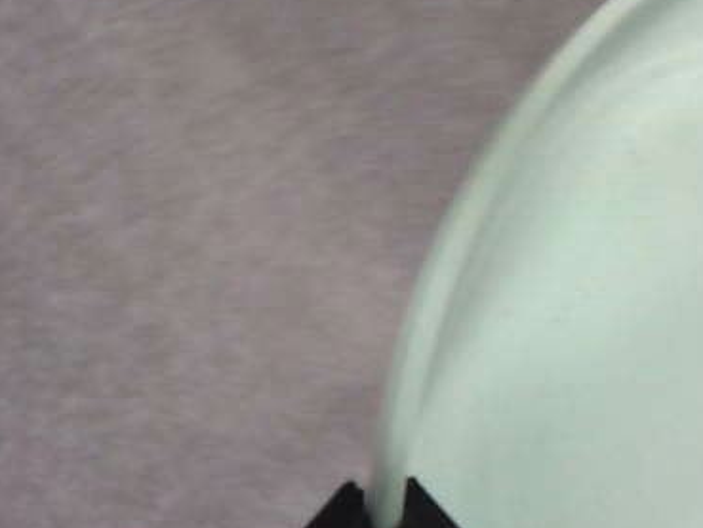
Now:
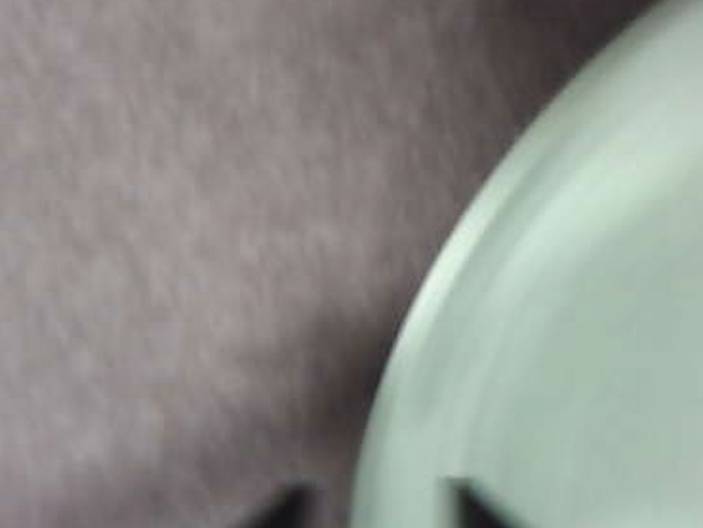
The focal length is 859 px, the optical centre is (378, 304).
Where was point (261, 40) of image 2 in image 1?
[48, 119]
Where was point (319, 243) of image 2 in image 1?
[92, 217]
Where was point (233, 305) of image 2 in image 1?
[50, 256]
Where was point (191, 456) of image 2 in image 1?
[38, 343]
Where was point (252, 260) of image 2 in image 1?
[58, 230]
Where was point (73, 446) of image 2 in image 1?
out of view
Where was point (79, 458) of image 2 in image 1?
out of view
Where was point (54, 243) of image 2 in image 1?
out of view
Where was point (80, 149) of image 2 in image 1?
out of view
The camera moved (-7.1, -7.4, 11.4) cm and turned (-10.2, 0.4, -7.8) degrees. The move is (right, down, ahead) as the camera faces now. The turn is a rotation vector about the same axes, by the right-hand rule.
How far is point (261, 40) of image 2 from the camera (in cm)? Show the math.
Same point in image 1: (48, 119)
Lens distortion: small
Corrected for the turn = (48, 119) rotated by (10.2, -0.4, 7.8) degrees = (61, -97)
Shift in x = 61 - 261 = -200 px
Pixels from centre = 61 - 378 = -317 px
Depth = (focal length · move right - pixels from centre · move ahead) / shift = (859 · (-7.1) - (-317) · 11.4) / (-200) = (-6098.9 - (-3613.8)) / (-200) = -2485.1 / (-200) = 12.4 cm
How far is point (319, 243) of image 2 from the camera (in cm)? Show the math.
Same point in image 1: (92, 217)
Lens distortion: small
Corrected for the turn = (92, 217) rotated by (10.2, -0.4, 7.8) degrees = (100, 17)
Shift in y = 17 - 243 = -226 px
Pixels from centre = 17 - 304 = -287 px
Depth = (focal length · move down - pixels from centre · move ahead) / shift = (859 · (-7.4) - (-287) · 11.4) / (-226) = (-6356.6 - (-3271.8)) / (-226) = -3084.8 / (-226) = 13.6 cm
